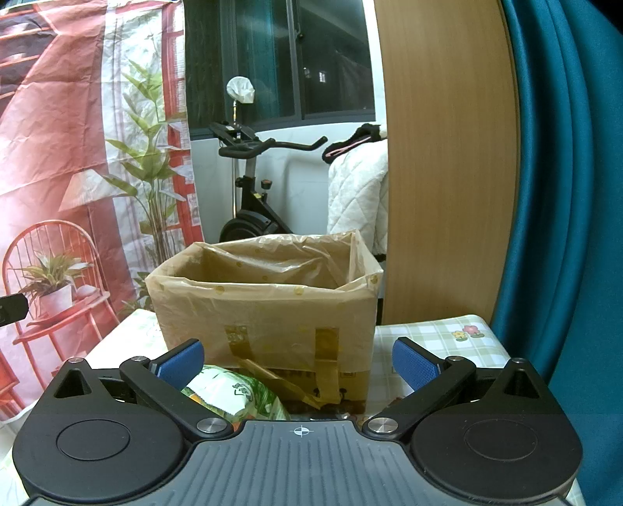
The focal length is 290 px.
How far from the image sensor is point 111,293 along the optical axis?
97.3cm

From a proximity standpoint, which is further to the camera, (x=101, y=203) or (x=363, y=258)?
(x=101, y=203)

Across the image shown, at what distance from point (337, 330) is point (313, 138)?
1.296 meters

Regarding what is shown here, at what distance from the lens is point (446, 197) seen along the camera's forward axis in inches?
23.55

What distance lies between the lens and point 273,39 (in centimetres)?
143.5

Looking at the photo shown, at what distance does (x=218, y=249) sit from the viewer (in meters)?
0.522

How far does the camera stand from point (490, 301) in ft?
2.030

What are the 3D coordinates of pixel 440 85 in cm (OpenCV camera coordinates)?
(31.4, -41.0, 49.4)

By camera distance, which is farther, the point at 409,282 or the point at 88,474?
the point at 409,282

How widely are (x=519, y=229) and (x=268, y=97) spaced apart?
166.8cm

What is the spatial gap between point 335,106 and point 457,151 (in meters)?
1.081

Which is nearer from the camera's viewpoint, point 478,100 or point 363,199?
point 478,100

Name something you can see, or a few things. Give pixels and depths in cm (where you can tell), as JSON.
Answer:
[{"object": "teal curtain", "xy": [561, 195]}, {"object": "wooden panel", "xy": [448, 156], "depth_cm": 55.7}]

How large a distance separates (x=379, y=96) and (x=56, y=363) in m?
1.759

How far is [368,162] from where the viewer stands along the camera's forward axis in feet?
2.737

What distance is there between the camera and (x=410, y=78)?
1.719ft

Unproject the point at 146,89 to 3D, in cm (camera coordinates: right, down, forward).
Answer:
(-60.9, -72.4, 88.5)

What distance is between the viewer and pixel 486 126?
1.567 feet
